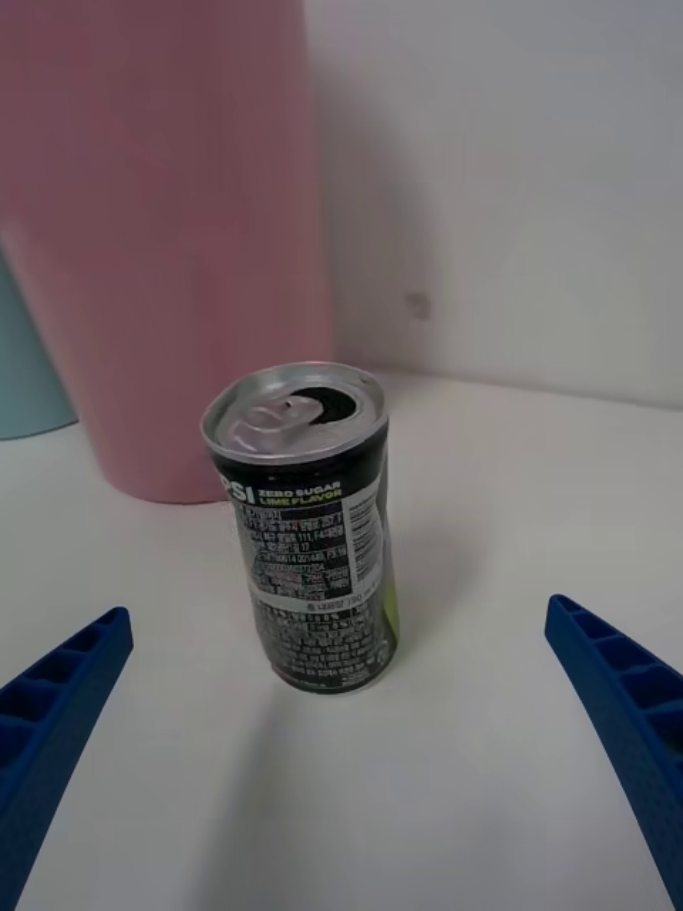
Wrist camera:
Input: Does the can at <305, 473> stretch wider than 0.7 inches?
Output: Yes.
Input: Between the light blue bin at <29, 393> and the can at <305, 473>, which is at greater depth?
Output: The light blue bin.
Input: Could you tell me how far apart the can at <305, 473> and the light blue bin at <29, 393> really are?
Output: 291 millimeters.
